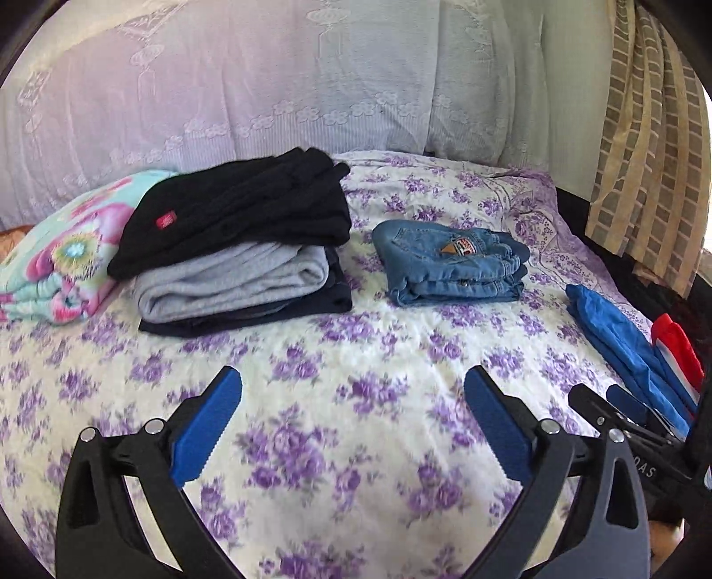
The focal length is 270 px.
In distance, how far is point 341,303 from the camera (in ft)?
1.118

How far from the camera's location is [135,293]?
0.235 m

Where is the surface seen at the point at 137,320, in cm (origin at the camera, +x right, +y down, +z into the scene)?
(-28.2, 3.4, 28.2)

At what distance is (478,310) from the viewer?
0.360 m

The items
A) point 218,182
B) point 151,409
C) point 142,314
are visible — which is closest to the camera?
point 151,409

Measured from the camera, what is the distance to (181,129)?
18.50 inches

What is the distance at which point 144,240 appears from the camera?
0.768 ft

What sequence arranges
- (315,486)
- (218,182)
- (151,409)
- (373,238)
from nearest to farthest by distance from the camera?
1. (315,486)
2. (151,409)
3. (218,182)
4. (373,238)

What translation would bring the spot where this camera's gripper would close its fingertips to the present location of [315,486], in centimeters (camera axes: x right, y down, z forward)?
(-2.5, 10.4, 3.3)

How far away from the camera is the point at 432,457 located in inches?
7.28

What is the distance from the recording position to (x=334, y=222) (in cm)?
28.3

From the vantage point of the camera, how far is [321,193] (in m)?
0.281

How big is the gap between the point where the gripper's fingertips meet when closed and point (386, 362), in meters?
0.149

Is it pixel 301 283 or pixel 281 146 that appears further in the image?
pixel 281 146

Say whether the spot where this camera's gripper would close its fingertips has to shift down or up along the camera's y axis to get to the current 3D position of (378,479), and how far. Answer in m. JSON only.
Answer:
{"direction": "down", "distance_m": 0.101}

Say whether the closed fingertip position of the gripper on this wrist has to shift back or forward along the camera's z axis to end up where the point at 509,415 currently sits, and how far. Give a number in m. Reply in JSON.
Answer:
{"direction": "back", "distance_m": 0.058}

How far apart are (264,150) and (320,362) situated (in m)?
0.523

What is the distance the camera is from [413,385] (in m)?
0.249

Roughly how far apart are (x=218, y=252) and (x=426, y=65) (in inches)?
24.04

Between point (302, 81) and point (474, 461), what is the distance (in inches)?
27.74

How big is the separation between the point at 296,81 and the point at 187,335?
0.558m

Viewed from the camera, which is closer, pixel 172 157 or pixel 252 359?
pixel 252 359

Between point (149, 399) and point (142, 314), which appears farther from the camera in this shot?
point (142, 314)

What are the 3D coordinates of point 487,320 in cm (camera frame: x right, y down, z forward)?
(18.5, 3.5, 34.2)

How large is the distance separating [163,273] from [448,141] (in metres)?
0.664

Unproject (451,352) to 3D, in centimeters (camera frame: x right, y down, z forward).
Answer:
(11.1, 6.4, 28.9)

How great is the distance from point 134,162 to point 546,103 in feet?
3.934
